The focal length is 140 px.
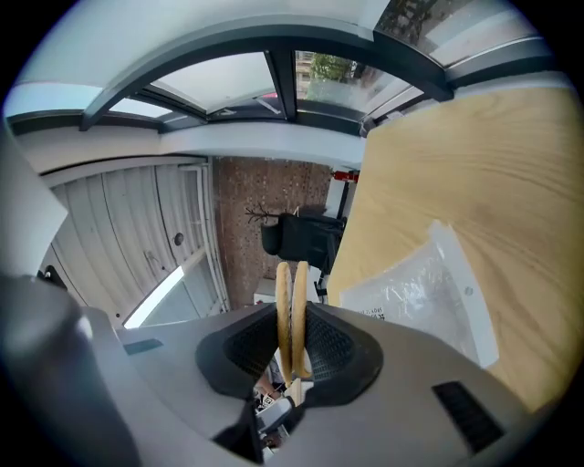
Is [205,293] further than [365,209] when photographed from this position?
Yes

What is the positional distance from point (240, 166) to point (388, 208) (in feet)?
8.525

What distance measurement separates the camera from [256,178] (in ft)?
7.621

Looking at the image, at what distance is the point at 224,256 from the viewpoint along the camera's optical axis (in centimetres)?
306.9

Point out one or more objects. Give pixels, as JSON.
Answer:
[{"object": "slippers", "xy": [293, 310]}]

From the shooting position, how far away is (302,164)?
86.88 inches

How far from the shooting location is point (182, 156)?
1614 mm

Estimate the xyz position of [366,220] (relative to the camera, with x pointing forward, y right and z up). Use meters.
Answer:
(0.322, 0.180, 0.038)

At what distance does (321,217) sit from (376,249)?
2.179 m

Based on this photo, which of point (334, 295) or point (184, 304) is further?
point (184, 304)

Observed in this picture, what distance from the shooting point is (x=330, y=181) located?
229.9 cm

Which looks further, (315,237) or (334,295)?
(315,237)

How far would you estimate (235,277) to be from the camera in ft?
10.928

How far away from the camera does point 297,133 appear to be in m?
1.086

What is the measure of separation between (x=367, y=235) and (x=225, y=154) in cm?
236.5

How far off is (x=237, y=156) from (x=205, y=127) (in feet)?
3.814

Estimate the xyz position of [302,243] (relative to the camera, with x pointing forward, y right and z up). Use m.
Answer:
(1.109, 0.067, -0.062)

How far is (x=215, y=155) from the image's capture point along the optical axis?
2069mm
